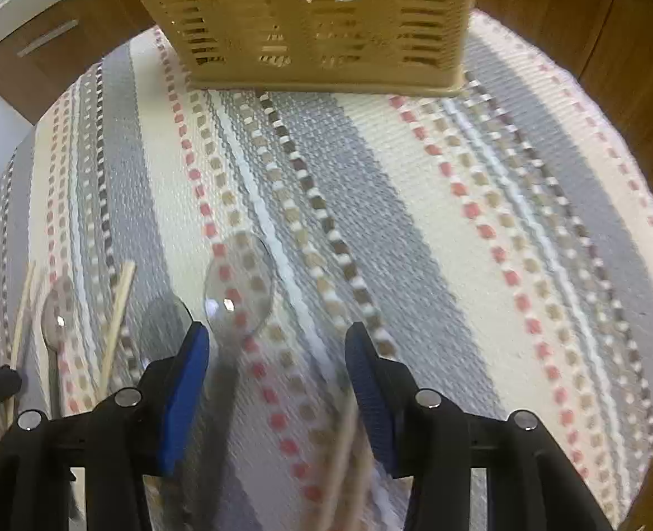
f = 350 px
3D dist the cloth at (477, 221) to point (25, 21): 57.0 centimetres
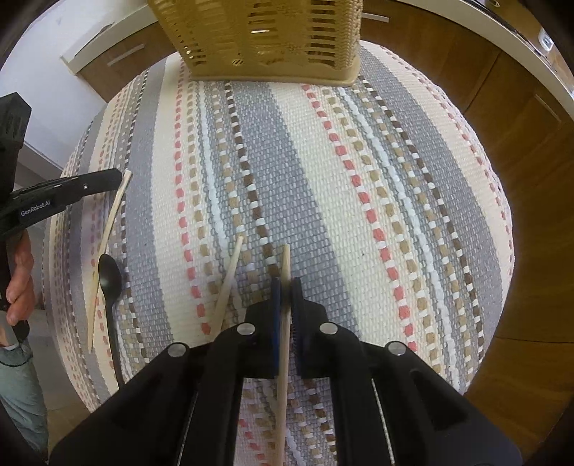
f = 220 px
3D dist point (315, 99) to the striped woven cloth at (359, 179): 8.5 centimetres
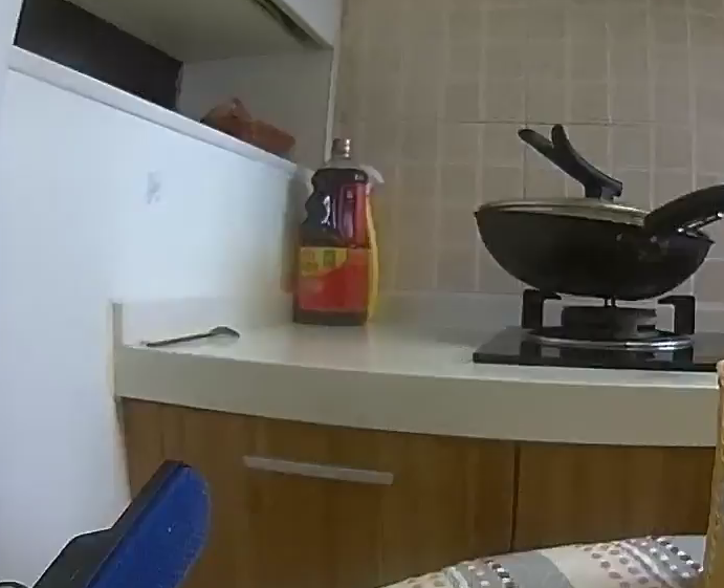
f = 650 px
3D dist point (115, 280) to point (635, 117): 86.8 centimetres
